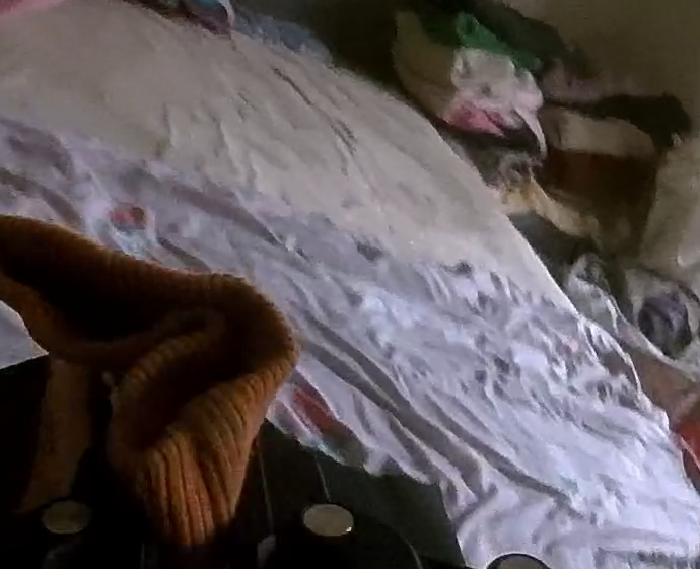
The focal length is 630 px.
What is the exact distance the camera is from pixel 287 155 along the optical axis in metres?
0.990

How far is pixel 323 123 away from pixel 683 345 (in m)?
1.214

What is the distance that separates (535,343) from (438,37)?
1281 mm

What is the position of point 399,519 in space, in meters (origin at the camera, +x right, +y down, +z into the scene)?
(0.040, 0.161, 0.411)

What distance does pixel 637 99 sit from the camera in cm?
196.1

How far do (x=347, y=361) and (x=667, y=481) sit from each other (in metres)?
0.467

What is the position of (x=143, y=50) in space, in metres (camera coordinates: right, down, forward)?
(-0.397, -0.469, 1.135)

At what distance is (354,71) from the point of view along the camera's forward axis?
6.070ft

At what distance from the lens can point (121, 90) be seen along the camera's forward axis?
895 millimetres

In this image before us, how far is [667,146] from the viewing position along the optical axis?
2.035 meters

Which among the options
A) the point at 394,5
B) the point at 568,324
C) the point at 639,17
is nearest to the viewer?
the point at 568,324

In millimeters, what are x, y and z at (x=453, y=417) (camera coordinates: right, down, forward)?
(101, 123, 574)

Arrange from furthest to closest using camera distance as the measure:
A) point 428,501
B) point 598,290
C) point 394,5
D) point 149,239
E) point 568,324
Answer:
point 394,5
point 598,290
point 568,324
point 149,239
point 428,501

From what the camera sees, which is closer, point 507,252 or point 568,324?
point 568,324

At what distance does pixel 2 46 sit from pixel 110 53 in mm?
232

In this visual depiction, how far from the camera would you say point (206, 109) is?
100.5 centimetres

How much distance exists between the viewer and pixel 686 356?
160.6 cm

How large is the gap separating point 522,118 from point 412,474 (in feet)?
4.908

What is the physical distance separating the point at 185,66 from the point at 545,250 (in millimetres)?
1213

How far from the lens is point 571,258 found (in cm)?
190.6

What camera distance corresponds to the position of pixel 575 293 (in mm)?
1717

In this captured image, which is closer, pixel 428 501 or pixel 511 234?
pixel 428 501

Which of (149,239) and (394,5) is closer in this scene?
(149,239)
